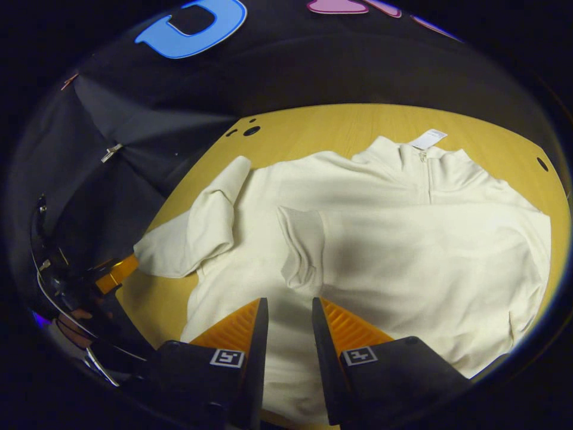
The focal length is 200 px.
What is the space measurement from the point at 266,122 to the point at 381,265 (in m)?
0.550

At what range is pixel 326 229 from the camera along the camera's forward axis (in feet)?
0.752

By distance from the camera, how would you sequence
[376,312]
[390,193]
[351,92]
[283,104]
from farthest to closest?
[283,104] → [351,92] → [390,193] → [376,312]

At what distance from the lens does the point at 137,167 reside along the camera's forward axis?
0.624 metres

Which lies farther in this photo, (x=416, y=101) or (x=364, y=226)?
(x=416, y=101)

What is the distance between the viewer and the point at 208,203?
0.287 meters

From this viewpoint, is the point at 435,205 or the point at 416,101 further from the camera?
the point at 416,101

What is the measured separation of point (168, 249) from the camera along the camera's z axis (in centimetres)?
32.4

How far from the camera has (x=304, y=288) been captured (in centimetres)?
18.1

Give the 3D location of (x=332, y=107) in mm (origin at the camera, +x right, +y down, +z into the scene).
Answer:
(131, -352, 466)

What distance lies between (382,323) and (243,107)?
73.1 centimetres

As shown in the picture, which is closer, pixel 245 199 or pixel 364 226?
pixel 364 226

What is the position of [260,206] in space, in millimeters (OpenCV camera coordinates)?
(-42, -16, 312)

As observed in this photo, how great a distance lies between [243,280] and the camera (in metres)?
0.226

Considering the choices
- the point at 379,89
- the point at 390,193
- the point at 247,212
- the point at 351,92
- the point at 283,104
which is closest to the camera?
the point at 390,193

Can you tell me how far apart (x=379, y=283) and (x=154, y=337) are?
0.382 meters

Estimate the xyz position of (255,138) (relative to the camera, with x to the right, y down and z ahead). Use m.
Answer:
(-0.084, -0.240, 0.488)

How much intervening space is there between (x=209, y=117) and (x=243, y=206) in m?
0.545

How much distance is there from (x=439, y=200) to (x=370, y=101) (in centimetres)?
40.6

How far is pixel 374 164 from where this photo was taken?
0.262 metres

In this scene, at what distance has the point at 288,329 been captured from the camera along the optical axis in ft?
0.545

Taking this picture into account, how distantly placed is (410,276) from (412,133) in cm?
32.7

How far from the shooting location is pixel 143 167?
0.644 meters
